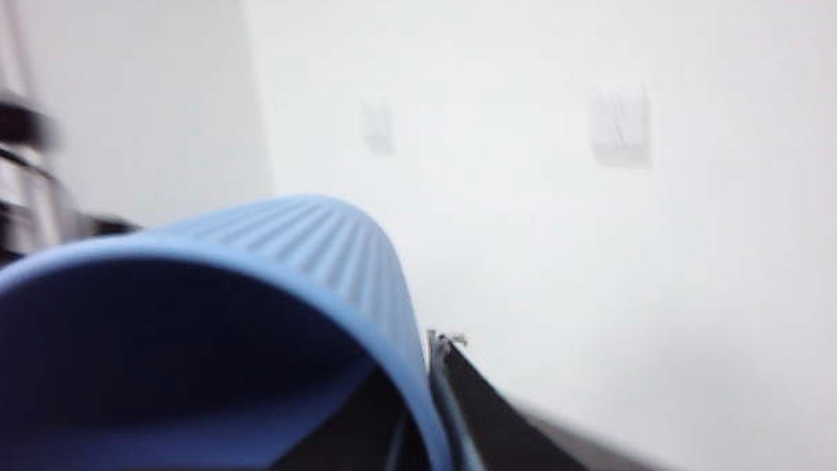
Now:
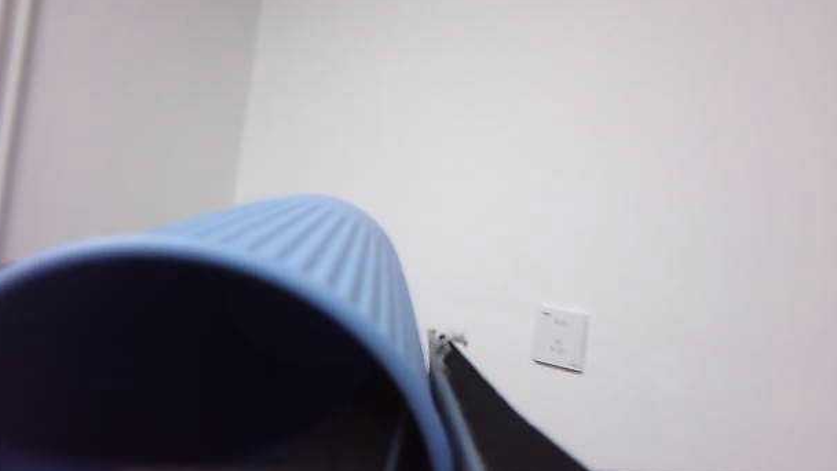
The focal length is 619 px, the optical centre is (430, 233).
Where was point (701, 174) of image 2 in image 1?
out of view
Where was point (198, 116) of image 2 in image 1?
out of view
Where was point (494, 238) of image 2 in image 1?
[538, 30]
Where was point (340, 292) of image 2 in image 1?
moved
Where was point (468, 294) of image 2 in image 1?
[519, 100]
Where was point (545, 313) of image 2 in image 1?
[606, 104]
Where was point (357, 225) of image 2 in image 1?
moved
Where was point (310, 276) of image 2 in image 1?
moved
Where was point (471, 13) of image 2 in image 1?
out of view
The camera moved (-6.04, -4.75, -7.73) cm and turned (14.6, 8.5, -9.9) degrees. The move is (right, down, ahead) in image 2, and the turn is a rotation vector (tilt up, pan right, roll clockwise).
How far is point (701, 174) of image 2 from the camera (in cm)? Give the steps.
Match in image 1: out of view, so can't triangulate
Estimated depth ≈ 88.4 cm
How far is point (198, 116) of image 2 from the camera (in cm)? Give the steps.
Match in image 1: out of view, so can't triangulate
Estimated depth ≈ 121.9 cm
